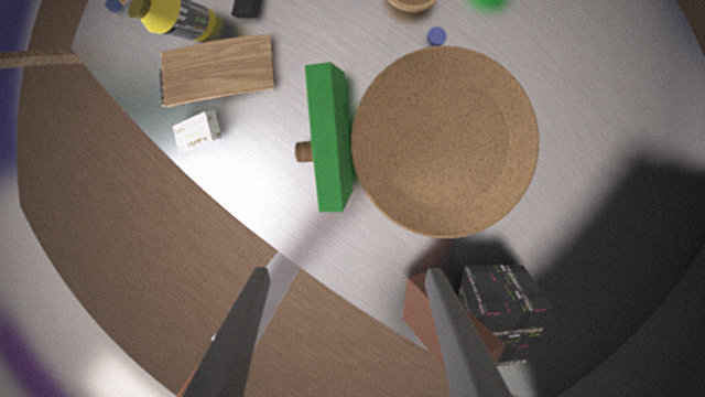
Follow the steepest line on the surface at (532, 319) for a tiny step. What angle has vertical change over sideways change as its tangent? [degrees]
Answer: 0 deg
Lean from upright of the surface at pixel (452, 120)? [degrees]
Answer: 90 deg
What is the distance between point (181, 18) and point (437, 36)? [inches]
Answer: 12.3 inches
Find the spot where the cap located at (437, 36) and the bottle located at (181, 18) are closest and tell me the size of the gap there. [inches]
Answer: 11.5 inches
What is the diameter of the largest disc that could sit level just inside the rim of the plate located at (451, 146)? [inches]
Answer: 8.9 inches
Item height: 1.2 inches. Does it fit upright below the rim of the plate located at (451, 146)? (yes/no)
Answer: No
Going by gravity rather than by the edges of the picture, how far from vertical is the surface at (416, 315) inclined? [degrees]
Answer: 29 deg
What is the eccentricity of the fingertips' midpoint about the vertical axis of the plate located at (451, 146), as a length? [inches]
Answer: 3.5 inches
